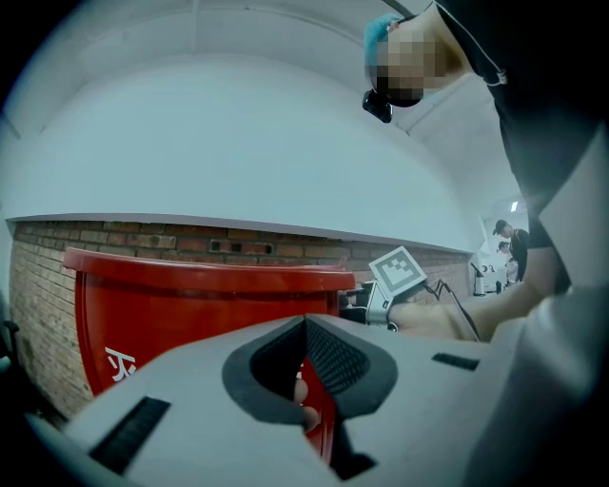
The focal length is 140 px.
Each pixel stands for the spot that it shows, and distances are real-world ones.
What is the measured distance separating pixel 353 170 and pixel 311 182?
0.24m

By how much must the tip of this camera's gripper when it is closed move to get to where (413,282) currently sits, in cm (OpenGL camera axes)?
(14.7, -0.3, -6.2)

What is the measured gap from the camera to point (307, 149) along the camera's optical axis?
0.50 metres

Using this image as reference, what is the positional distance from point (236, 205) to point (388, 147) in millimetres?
999

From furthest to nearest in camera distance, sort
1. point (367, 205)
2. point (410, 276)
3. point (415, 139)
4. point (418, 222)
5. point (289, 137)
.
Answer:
point (415, 139), point (418, 222), point (367, 205), point (289, 137), point (410, 276)

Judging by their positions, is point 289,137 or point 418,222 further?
point 418,222

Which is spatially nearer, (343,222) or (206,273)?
(206,273)

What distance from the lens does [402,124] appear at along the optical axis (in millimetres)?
1099

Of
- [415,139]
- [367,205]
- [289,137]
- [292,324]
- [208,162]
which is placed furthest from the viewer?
[415,139]

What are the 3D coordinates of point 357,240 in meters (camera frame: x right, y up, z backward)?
(0.230, 0.014, -0.603)

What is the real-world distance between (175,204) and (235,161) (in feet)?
0.72

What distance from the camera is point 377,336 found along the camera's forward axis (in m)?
0.07

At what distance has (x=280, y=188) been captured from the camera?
432 millimetres

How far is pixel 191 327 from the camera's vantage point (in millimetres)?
96

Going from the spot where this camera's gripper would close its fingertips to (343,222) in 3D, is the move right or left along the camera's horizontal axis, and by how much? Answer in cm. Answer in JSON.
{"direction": "right", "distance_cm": 13.0}

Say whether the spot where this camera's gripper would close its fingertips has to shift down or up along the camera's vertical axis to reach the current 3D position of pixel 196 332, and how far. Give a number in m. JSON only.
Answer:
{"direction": "down", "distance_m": 0.025}

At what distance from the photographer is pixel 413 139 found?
3.573 feet

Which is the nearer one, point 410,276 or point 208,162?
point 410,276

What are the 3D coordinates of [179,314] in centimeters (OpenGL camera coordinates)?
(-10.8, -6.2, -9.4)

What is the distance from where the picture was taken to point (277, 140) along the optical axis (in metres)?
0.46

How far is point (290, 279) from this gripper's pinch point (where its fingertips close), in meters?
0.04

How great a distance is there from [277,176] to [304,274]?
0.40 m

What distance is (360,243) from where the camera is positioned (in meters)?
0.69

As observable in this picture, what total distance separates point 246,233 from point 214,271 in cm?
42.8

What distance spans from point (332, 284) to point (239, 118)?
660 millimetres

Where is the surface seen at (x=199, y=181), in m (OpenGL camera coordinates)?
(-0.306, 0.182, -0.345)

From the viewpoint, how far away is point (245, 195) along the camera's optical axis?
390mm
